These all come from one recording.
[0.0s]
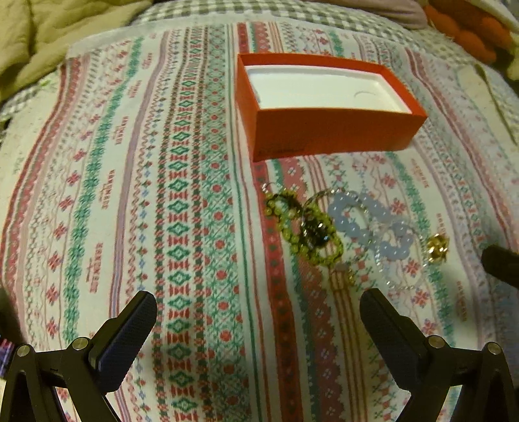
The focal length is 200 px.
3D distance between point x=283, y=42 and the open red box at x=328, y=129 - 22.2 centimetres.
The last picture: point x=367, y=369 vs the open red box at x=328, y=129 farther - The open red box at x=328, y=129.
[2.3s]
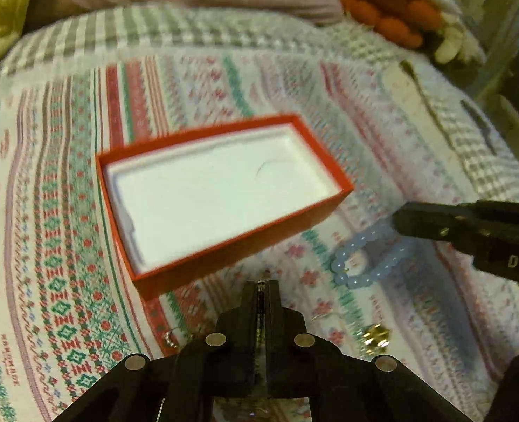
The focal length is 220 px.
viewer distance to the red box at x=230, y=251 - 15.5 centimetres.
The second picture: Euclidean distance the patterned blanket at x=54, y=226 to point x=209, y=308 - 14.4 centimetres.
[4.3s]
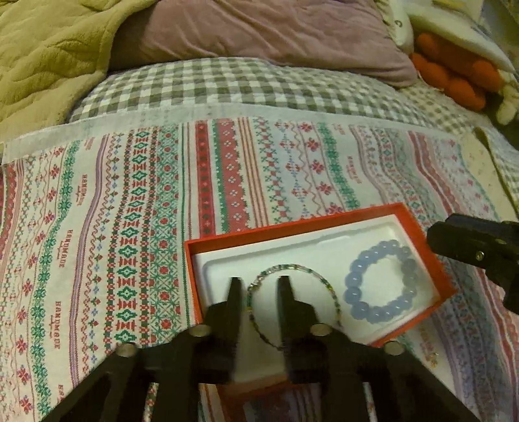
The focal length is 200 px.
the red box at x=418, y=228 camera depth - 15.8 centimetres.
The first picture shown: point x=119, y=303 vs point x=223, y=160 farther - Point x=223, y=160.
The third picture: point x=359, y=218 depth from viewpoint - 16.6 centimetres.
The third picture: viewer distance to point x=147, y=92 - 28.0 centimetres.
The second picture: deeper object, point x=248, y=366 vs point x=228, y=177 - Point x=228, y=177.
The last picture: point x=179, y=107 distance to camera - 25.7 centimetres.
